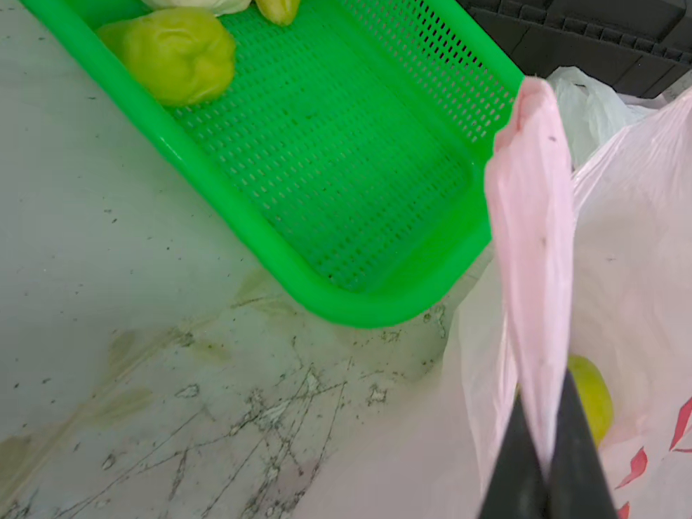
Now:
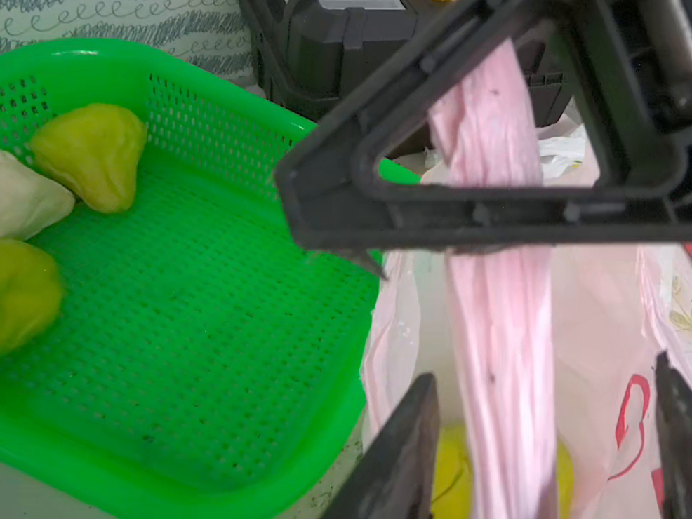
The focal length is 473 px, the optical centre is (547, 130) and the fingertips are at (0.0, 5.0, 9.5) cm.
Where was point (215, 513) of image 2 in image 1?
[322, 296]
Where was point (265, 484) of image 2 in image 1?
[356, 299]
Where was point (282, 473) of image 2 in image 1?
[369, 300]
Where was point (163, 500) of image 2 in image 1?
[293, 264]
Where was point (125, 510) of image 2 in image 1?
[265, 256]
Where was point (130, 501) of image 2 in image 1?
[270, 251]
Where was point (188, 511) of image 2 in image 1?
[306, 283]
